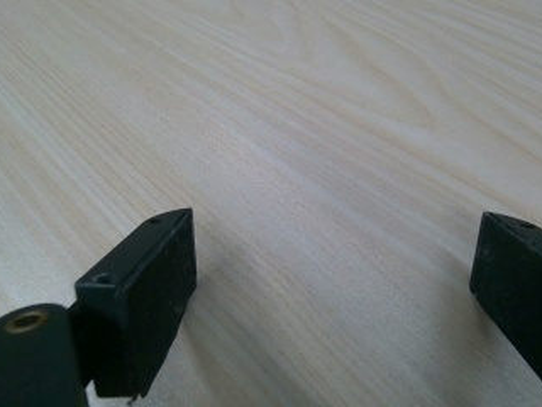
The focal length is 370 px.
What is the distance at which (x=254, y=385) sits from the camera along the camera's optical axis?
0.091 m

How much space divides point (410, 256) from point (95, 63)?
141 millimetres

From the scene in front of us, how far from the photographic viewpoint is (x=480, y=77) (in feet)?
0.454

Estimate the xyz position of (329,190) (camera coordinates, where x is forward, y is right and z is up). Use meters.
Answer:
(0.117, 0.019, 0.004)

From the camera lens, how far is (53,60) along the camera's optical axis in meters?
0.156

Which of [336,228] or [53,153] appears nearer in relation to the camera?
[336,228]

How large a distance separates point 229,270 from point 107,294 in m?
0.052

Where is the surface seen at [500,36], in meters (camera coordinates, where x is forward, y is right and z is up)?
(0.149, 0.098, 0.071)

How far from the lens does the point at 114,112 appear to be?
0.139 meters

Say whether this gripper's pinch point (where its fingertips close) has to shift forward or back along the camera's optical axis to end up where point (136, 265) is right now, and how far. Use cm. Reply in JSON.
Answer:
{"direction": "back", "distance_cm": 5.0}

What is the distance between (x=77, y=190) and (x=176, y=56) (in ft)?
0.221

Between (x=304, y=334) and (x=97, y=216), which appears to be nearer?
(x=304, y=334)

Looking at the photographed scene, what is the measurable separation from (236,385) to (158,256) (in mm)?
45

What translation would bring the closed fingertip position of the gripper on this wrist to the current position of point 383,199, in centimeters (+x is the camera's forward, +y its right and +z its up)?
(0.3, 1.9, 0.8)

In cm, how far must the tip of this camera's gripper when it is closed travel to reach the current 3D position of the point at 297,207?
1.1

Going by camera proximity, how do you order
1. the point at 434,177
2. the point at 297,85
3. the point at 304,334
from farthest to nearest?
1. the point at 297,85
2. the point at 434,177
3. the point at 304,334

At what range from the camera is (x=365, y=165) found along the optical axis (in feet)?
0.397

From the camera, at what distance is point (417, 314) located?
96 mm

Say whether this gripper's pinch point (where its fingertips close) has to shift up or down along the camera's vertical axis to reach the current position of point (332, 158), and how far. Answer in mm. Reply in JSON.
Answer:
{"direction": "up", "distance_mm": 22}

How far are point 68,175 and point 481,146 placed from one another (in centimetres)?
14.0

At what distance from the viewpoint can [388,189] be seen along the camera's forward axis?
11.6 cm

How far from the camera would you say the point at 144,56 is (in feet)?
0.504

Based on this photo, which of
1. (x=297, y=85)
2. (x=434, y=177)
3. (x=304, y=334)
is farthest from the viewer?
(x=297, y=85)

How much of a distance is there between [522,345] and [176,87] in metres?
0.135

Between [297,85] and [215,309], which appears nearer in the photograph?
[215,309]

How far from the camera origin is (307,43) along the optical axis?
0.500 ft

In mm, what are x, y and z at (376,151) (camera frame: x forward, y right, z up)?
(123, 36, 18)
